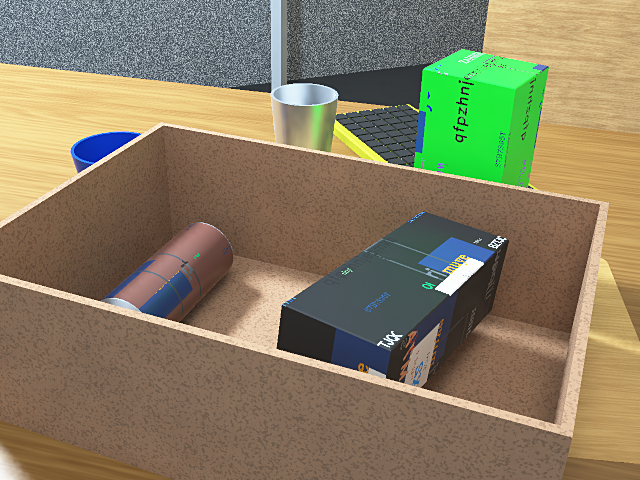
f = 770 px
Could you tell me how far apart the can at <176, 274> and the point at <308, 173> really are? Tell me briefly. Roughly 139 mm.
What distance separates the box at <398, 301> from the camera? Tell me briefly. Around 466 mm.
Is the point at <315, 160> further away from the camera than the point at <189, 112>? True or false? False.
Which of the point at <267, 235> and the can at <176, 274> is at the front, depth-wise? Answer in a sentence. The can at <176, 274> is nearer.
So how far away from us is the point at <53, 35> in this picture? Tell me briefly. 2929 mm, roughly.
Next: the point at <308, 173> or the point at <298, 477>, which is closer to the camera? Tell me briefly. The point at <298, 477>.
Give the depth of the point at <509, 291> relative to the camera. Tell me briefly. Around 625 mm.
